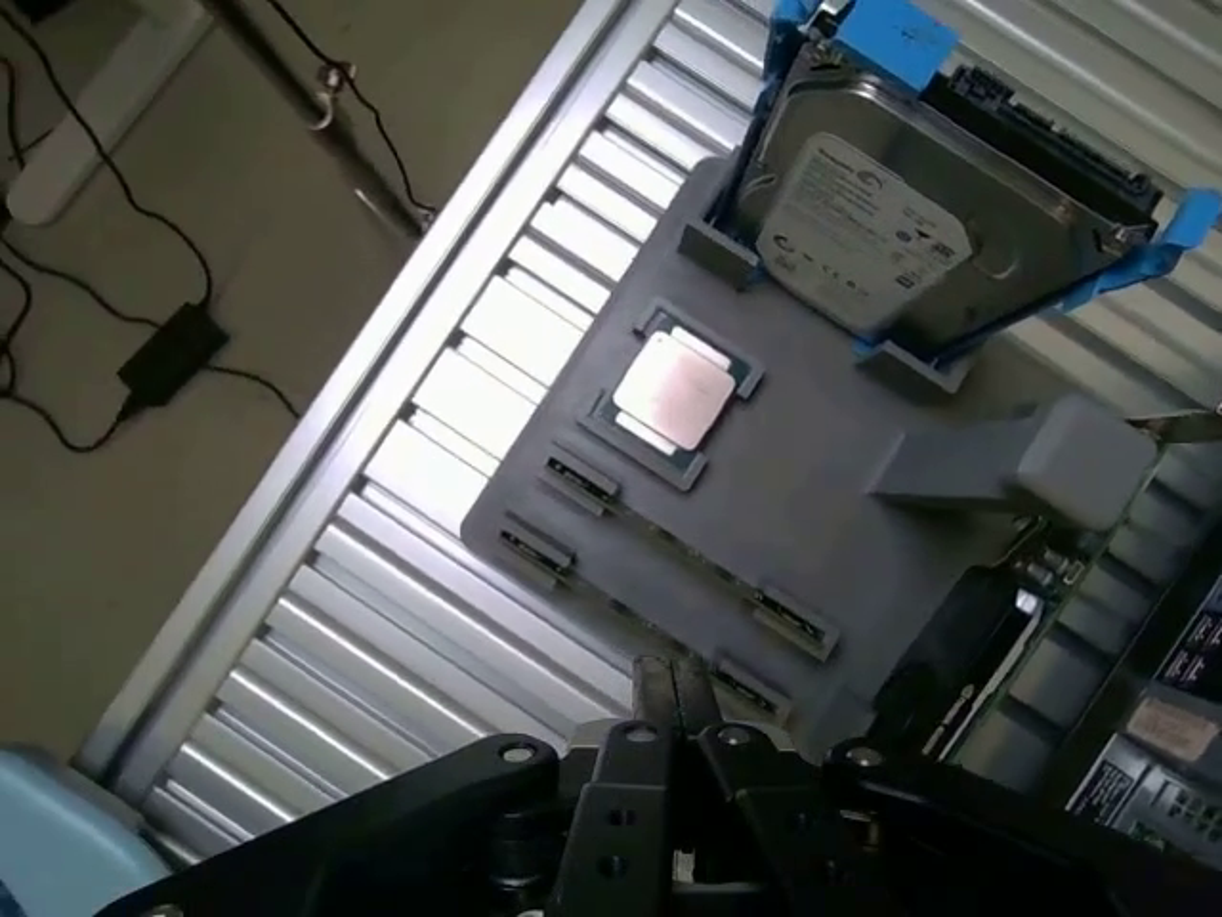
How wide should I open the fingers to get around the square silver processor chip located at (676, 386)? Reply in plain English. Something like 1.7 inches.
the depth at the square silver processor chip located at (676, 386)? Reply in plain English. The camera is 12.6 inches from the square silver processor chip located at (676, 386).
